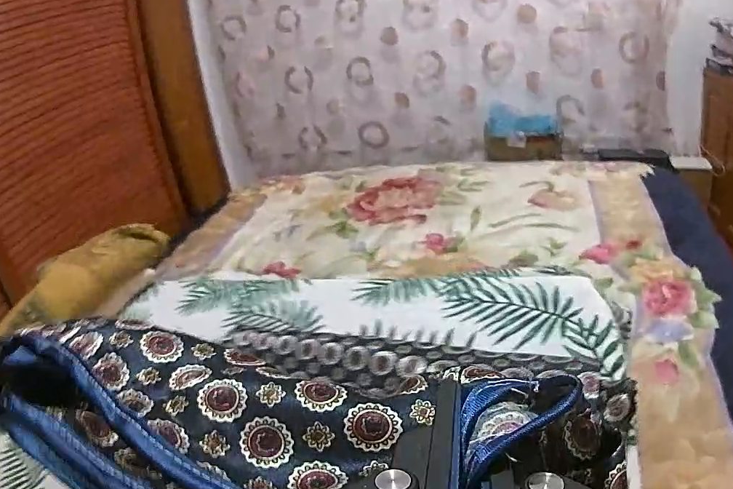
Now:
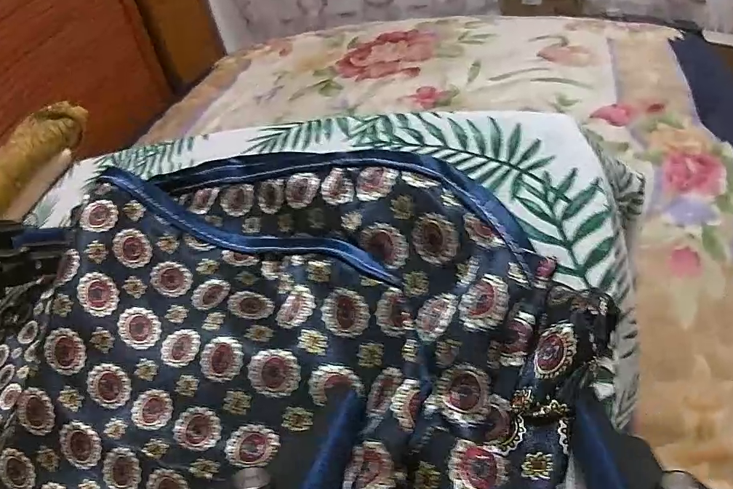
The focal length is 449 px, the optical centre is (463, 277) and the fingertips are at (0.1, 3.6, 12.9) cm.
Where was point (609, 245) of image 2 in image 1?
[622, 360]
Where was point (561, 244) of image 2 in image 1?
[596, 361]
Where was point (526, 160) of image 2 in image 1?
[565, 311]
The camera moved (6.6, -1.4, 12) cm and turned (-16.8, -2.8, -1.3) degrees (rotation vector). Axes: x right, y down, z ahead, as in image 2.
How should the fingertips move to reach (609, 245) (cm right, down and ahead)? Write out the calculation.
Same point in image 1: (622, 360)
Lens distortion: too large to triangulate
Estimated depth: about 17.3 cm
Right of the camera: about 5.9 cm
Down from the camera: about -1.3 cm
Offset = (right, down, depth) - fingertips = (5.9, -1.3, 17.3) - (0.1, 3.6, 12.9) = (5.8, -4.9, 4.4) cm
Would closing now pinch that exact spot? no
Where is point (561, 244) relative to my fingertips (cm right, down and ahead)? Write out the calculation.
Same point in image 1: (596, 361)
Lens distortion: too large to triangulate
Estimated depth: about 16.8 cm
Right of the camera = (x - centre x) * depth / focal length = (561 - 463) * 16.8 / 449 = 3.7 cm
Down from the camera = (y - centre y) * depth / focal length = (244 - 277) * 16.8 / 449 = -1.2 cm
Offset = (right, down, depth) - fingertips = (3.7, -1.2, 16.8) - (0.1, 3.6, 12.9) = (3.6, -4.8, 3.9) cm
Would closing now pinch that exact spot? no
